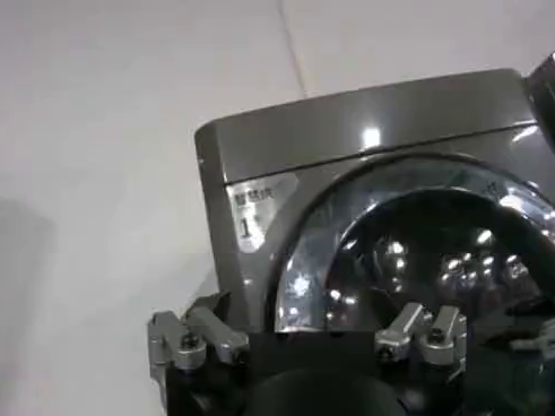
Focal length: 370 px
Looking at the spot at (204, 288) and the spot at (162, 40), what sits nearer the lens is the spot at (204, 288).
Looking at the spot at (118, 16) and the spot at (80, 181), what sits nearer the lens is the spot at (80, 181).
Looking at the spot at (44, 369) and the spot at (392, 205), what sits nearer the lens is the spot at (392, 205).
